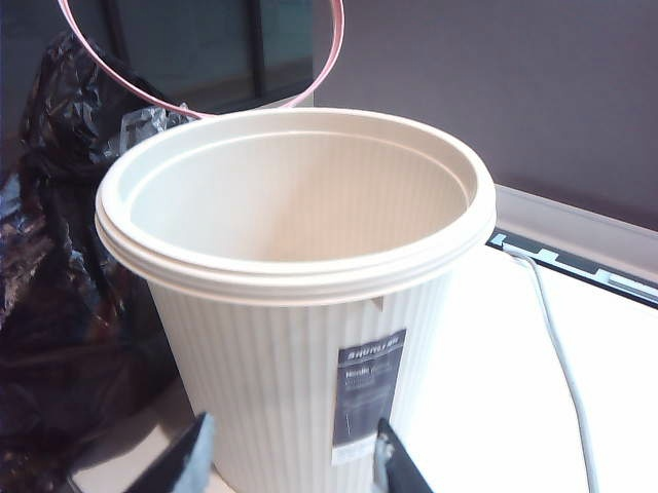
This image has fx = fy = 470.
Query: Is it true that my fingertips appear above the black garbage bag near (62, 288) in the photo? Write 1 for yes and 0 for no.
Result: 0
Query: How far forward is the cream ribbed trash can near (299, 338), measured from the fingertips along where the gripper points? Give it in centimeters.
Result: 11.7 centimeters
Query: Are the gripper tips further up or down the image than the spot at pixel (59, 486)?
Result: Up
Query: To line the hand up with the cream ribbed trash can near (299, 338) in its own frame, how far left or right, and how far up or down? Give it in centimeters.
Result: Left by 1.2 centimeters, down by 8.4 centimeters
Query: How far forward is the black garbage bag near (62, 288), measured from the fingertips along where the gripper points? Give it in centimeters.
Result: 21.5 centimeters
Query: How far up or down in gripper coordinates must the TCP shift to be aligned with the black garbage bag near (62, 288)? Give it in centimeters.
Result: Down by 12.9 centimeters
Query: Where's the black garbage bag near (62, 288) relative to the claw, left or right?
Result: Left
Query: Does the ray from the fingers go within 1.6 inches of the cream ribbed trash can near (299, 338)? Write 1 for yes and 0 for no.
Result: 0
